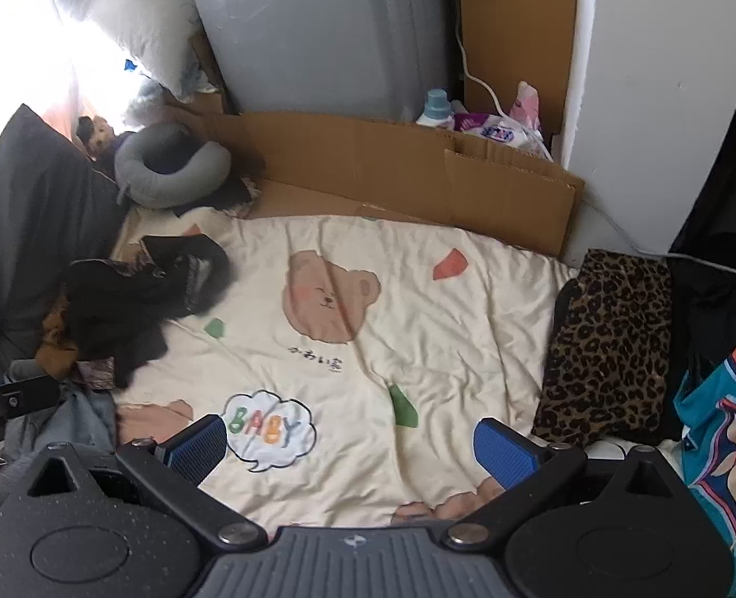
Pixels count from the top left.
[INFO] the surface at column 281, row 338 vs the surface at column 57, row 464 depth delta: 60.2 centimetres
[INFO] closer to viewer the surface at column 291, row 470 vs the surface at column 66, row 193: the surface at column 291, row 470
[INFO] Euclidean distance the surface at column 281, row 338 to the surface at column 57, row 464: 60.9 centimetres
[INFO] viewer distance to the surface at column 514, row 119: 63.3 centimetres
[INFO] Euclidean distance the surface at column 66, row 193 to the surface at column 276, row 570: 92.8 centimetres
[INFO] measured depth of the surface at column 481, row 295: 64.4 centimetres
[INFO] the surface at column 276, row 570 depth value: 4.2 centimetres
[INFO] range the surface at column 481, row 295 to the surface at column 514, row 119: 33.7 centimetres
